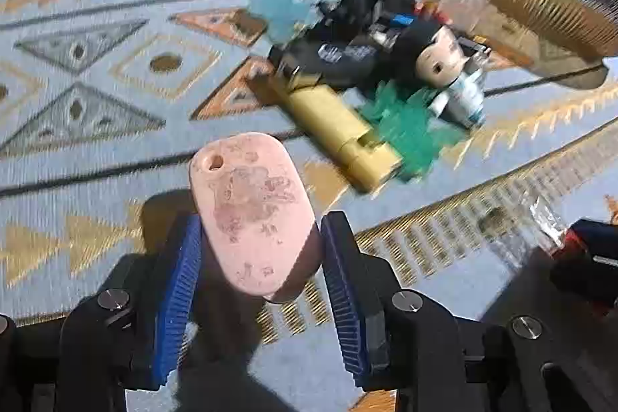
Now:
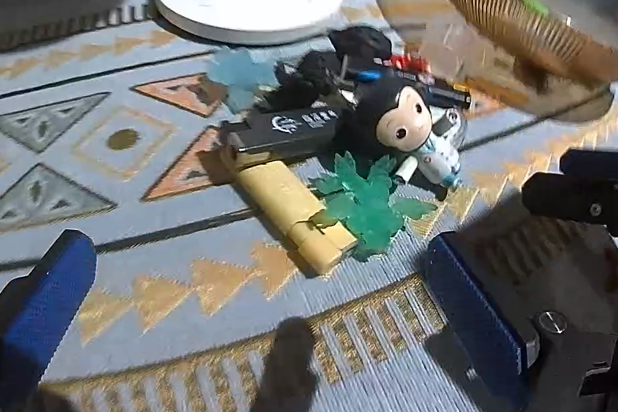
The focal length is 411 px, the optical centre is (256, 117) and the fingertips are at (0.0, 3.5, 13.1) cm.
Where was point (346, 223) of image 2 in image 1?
[391, 144]
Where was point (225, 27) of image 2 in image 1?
out of view
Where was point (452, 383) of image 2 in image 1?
[495, 298]
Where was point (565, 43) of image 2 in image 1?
[569, 15]
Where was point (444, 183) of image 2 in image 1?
[469, 120]
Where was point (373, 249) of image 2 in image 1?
[413, 171]
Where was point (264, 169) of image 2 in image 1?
[312, 93]
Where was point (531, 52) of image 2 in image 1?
[537, 20]
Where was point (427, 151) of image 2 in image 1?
[456, 88]
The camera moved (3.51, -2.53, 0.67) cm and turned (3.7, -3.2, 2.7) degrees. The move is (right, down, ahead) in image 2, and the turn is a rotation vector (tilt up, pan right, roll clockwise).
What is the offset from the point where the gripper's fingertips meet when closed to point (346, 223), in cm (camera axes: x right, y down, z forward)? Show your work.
Match in image 1: (391, 144)
Lens distortion: small
Corrected for the turn = (391, 144) rotated by (-3.7, 3.2, -2.7) degrees = (420, 165)
Shift in x = 420 - 346 = 74 px
Pixels from centre = 420 - 256 = 164 px
Depth = (focal length × move right - pixels from centre × move ahead) / shift = (411 × 3.51 - 164 × 0.67) / 74 = (1442.61 - 109.88) / 74 = 1332.73 / 74 = 18.0 cm
Right of the camera ≈ 4.1 cm
Down from the camera ≈ 4.8 cm
From the fingertips = (right, down, depth) - fingertips = (4.1, 4.8, 18.0) - (0.0, 3.5, 13.1) = (4.1, 1.3, 4.9) cm
Would closing now pinch that exact spot? no
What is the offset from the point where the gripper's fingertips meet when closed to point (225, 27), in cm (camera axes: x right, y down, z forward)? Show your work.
Match in image 1: out of view, so can't triangulate
Estimated depth ≈ 27.6 cm
Right of the camera ≈ -2.2 cm
Down from the camera ≈ -6.2 cm
From the fingertips = (right, down, depth) - fingertips = (-2.2, -6.2, 27.6) - (0.0, 3.5, 13.1) = (-2.2, -9.7, 14.5) cm
Would closing now pinch that exact spot? no
